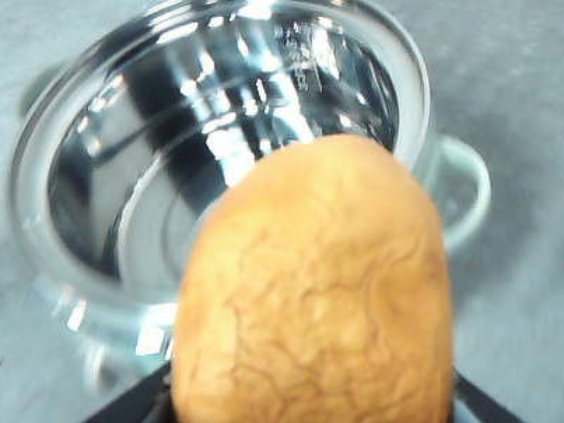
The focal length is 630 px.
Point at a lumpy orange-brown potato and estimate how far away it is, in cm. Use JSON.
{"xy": [314, 339], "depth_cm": 9.3}
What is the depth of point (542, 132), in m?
0.458
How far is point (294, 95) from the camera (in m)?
0.423
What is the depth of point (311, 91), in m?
0.417
